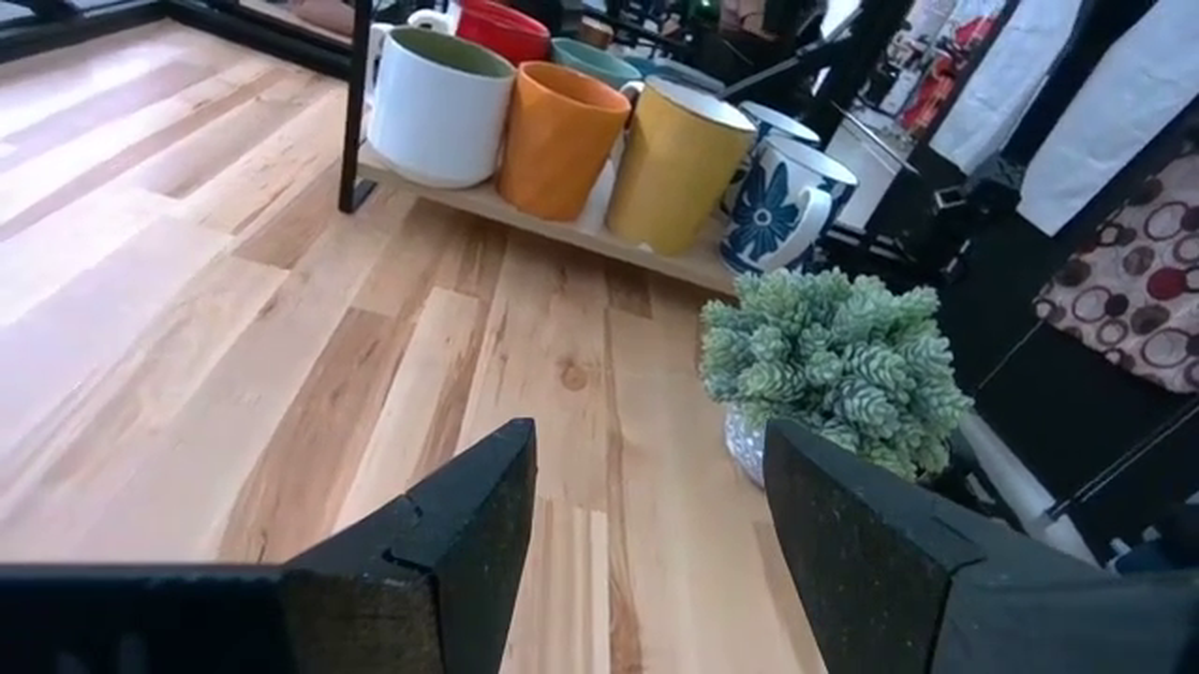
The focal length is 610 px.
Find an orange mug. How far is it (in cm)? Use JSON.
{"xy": [568, 111], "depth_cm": 42.5}
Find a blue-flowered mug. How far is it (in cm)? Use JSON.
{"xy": [797, 188], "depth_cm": 46.8}
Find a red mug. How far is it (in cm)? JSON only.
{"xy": [501, 29], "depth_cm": 50.7}
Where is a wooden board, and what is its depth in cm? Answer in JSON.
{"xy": [697, 268], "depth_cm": 51.7}
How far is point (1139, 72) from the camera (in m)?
2.020
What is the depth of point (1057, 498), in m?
2.147
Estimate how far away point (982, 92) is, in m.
2.574
